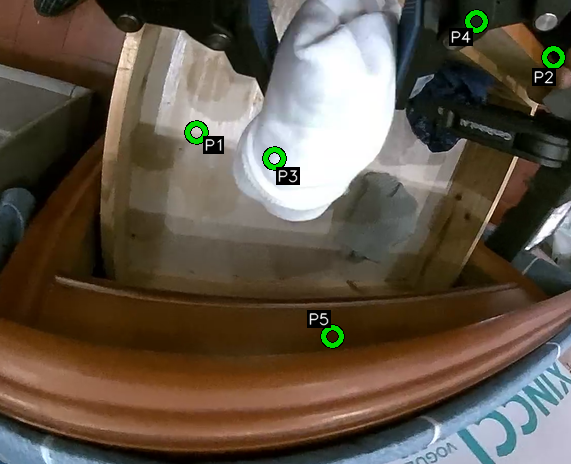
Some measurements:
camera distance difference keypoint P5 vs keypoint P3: 5.2 cm
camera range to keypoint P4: 5.2 cm
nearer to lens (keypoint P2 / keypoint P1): keypoint P2
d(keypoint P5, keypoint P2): 23.7 cm
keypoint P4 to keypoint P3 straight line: 7.6 cm
